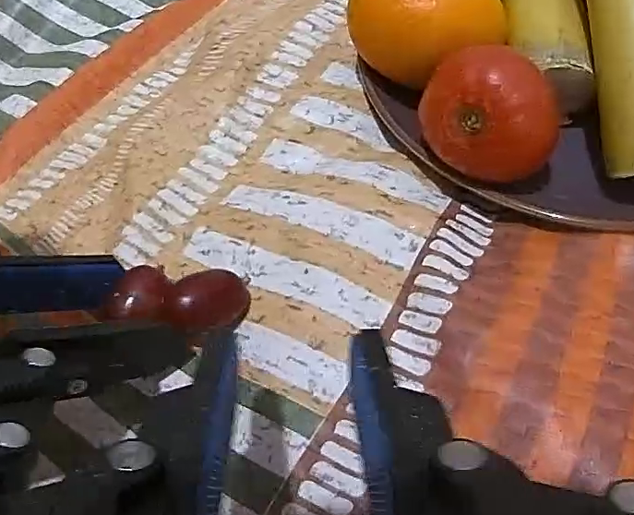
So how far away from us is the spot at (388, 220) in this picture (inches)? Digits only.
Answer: 7.3
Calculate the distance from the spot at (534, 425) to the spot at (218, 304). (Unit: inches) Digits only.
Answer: 3.8
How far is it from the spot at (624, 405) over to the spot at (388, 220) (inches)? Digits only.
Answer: 3.7
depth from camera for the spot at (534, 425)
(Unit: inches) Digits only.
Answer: 5.5
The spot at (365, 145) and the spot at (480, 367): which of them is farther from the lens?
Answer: spot at (365, 145)
